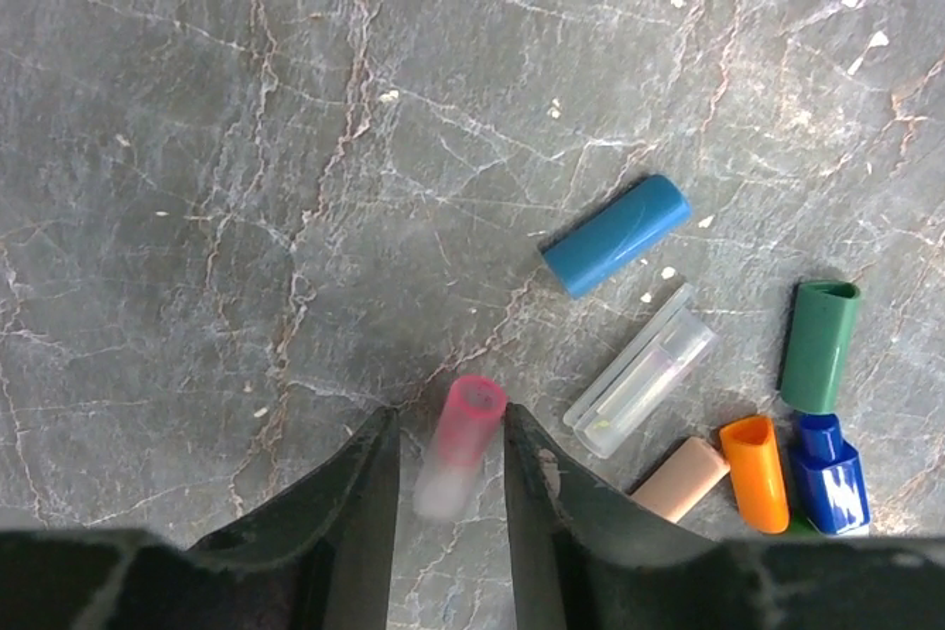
Looking down the gripper's axis, the fingertips are behind the dark blue pen cap at (634, 222) by 18 mm.
Measured against the claw, the dark blue pen cap at (634, 222) lies right.
Measured from the camera, the translucent pink pen cap at (476, 401) is 148 mm away.
